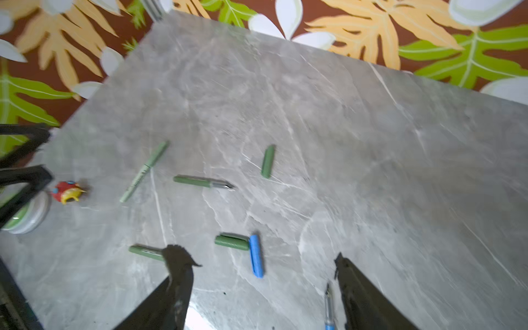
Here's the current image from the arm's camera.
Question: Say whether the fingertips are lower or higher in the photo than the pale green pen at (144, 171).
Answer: lower

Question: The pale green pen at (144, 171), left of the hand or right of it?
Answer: left

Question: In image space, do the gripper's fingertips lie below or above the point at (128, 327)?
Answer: above

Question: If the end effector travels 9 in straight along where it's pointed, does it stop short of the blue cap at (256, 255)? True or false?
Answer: false

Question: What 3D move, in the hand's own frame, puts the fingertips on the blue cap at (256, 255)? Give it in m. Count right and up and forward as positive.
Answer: (-0.008, -0.158, 0.134)

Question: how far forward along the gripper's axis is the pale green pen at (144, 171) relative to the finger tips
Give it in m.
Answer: 0.276

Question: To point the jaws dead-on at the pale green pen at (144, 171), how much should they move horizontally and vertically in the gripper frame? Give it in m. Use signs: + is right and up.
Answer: (-0.242, -0.097)

